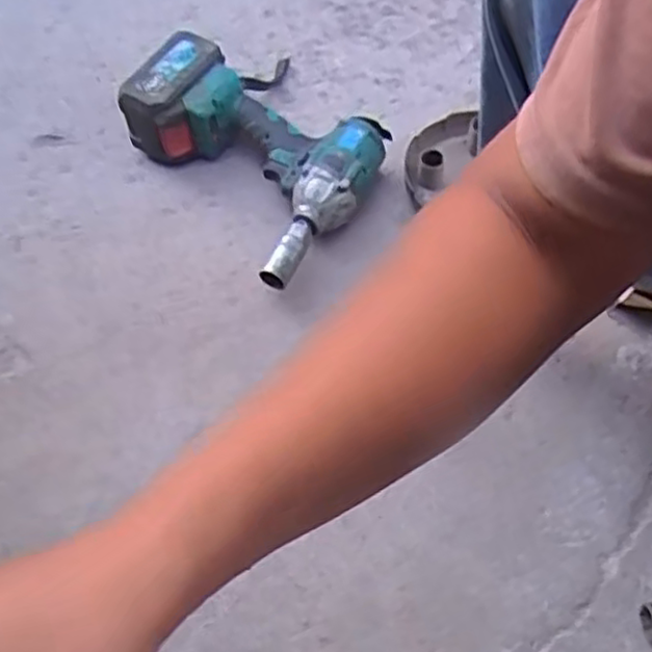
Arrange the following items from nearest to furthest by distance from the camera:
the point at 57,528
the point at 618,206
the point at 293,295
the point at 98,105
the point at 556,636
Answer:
the point at 618,206 < the point at 556,636 < the point at 57,528 < the point at 293,295 < the point at 98,105

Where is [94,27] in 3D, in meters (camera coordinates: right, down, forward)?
(-0.263, -0.336, 0.907)

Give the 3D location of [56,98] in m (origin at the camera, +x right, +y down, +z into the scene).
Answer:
(-0.287, -0.238, 0.839)

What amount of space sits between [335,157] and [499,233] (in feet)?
1.412

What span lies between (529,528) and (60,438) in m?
0.404

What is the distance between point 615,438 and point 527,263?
1.246ft

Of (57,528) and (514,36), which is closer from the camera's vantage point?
(514,36)

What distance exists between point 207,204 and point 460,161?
0.878 ft

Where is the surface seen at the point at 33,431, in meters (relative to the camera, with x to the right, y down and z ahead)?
(-0.250, 0.093, 0.625)

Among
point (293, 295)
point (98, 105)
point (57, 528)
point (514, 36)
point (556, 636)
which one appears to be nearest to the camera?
point (514, 36)

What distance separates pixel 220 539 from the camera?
8.66 inches

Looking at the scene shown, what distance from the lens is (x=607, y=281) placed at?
1.009ft

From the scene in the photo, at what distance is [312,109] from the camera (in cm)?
83.0

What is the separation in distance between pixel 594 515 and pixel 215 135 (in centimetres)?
52.1

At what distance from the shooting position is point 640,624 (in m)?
0.508

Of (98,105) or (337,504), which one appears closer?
(337,504)

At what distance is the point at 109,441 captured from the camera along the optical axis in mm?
612

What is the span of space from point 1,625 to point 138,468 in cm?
43.0

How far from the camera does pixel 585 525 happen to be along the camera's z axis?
55.6 cm

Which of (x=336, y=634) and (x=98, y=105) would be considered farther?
(x=98, y=105)

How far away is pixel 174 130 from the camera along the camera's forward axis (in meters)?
0.739

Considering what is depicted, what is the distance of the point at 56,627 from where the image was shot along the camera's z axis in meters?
0.189

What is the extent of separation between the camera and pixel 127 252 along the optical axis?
2.405 ft
